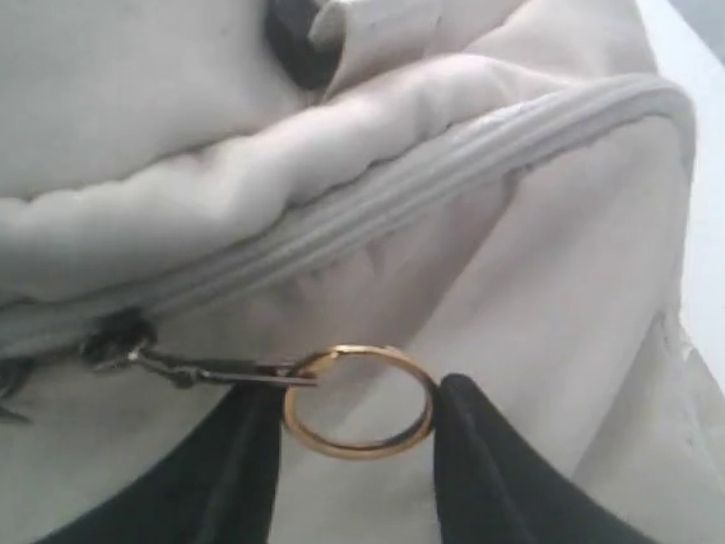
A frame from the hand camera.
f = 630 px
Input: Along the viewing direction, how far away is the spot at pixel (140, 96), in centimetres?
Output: 11.8
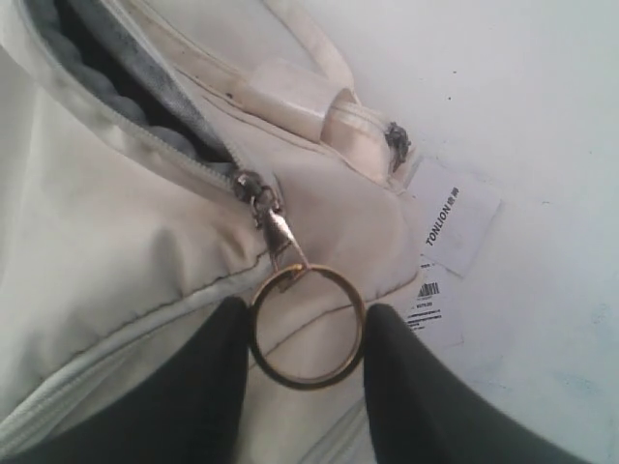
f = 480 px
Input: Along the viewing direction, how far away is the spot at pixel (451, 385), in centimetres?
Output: 7.8
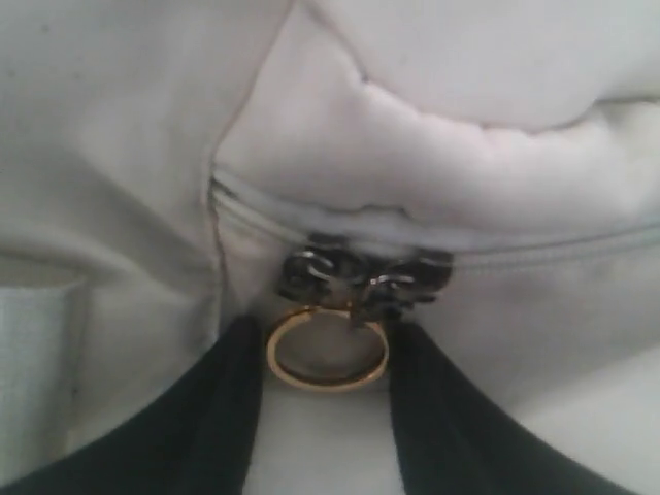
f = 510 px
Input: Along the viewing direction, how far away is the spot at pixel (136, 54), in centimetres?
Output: 8.3
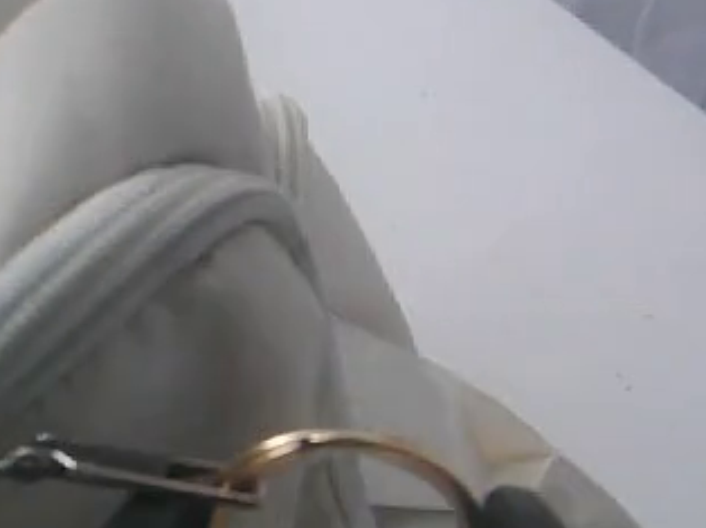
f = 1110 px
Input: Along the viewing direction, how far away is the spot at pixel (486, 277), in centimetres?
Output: 37.2
